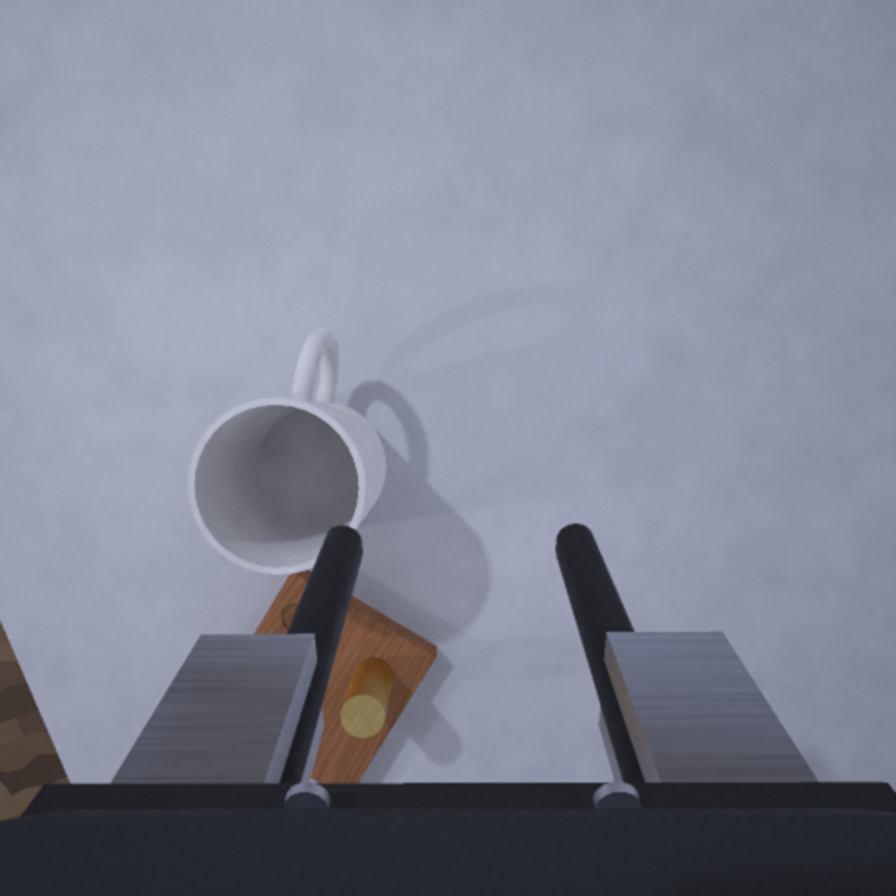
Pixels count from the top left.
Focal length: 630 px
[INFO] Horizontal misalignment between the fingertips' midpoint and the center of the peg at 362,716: 131 mm
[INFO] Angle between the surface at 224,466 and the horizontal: 90 deg
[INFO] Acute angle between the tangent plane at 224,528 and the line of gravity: 0 deg
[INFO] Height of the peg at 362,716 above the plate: 48 mm
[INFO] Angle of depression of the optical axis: 86 deg
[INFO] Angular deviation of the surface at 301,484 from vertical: 90 deg
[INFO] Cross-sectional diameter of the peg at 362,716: 23 mm
